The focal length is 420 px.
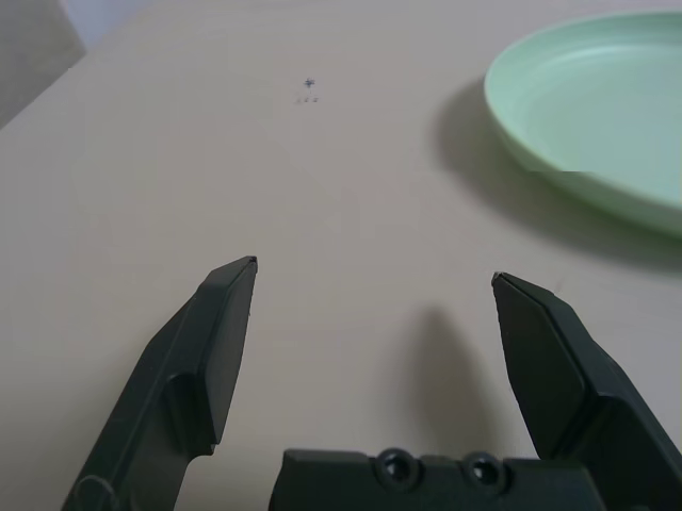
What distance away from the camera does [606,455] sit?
0.257 ft

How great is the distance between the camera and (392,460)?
2.39 inches

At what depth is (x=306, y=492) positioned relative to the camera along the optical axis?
0.057 m

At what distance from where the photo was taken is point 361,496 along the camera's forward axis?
0.056m

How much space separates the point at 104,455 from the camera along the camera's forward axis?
0.063 meters

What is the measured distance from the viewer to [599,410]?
7.8cm

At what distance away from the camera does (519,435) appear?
0.414ft

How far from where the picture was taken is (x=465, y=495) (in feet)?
0.185

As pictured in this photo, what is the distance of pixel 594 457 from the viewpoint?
81mm
